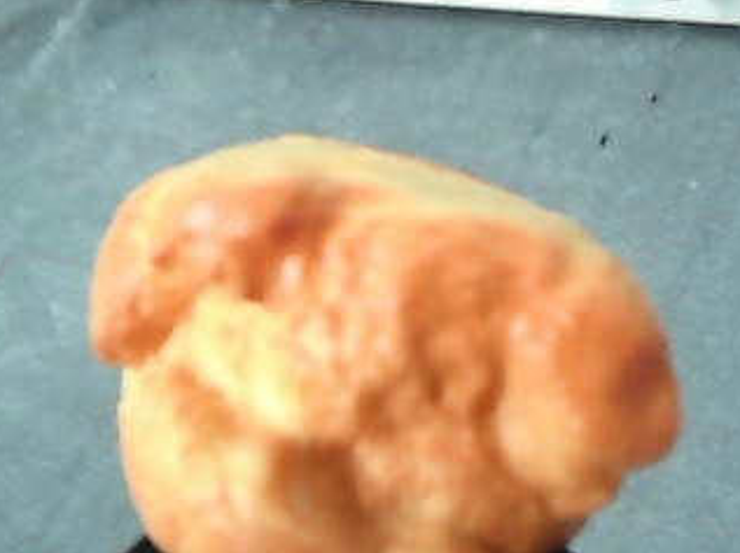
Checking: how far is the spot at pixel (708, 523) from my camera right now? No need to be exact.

30 centimeters

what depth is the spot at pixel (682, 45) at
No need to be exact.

37 centimeters

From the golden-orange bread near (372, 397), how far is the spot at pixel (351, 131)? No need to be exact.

34 centimeters

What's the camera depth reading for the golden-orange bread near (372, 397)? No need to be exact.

8 centimeters

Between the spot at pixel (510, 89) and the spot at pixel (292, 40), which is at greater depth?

the spot at pixel (292, 40)

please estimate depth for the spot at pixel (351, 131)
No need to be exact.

42 centimeters

